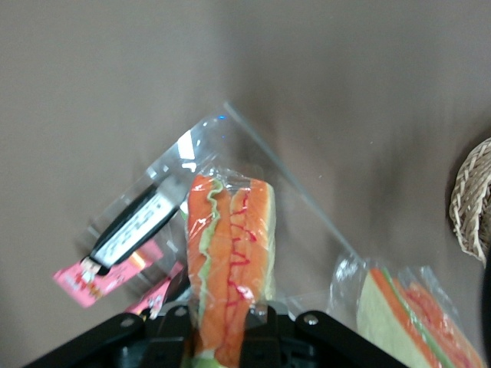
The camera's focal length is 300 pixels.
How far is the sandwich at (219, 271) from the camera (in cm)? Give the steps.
Real span ≈ 3.3 cm
Opposite edges: (188, 271), (271, 271)
Span in pixels = 271 - 188 = 83 px
Distance = focal length · real span / span in pixels = 300 · 3.3 / 83 = 11.9 cm
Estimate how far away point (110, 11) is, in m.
0.32
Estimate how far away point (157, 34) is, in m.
0.33
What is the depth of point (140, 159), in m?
0.36
